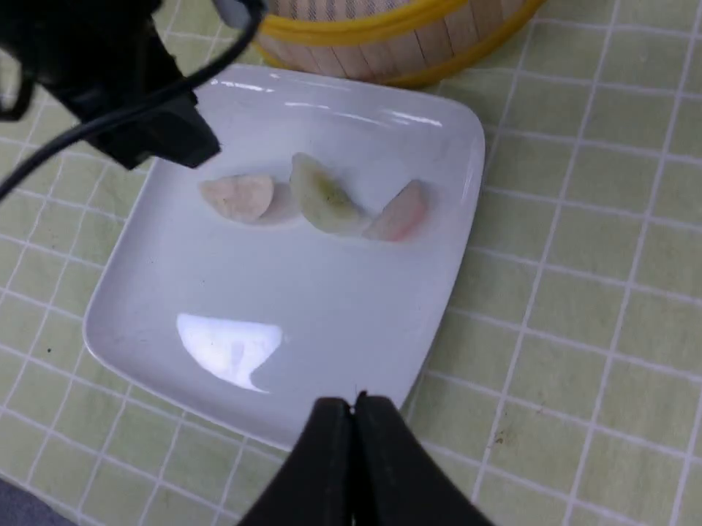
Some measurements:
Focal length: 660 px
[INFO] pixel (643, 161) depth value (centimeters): 39.4
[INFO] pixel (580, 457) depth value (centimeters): 35.5
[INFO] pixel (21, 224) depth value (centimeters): 52.5
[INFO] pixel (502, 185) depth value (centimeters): 41.5
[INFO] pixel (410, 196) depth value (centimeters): 41.2
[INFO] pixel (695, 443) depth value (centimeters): 34.2
